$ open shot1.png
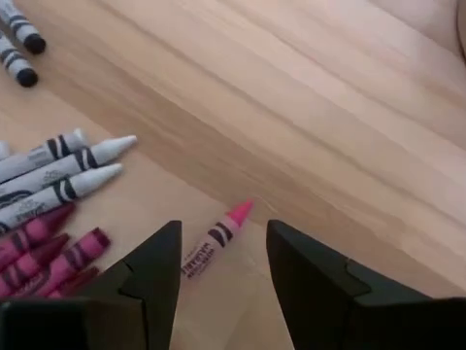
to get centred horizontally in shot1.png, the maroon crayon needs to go right.
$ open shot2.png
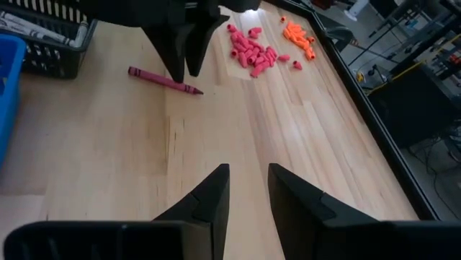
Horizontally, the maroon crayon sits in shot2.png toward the left.
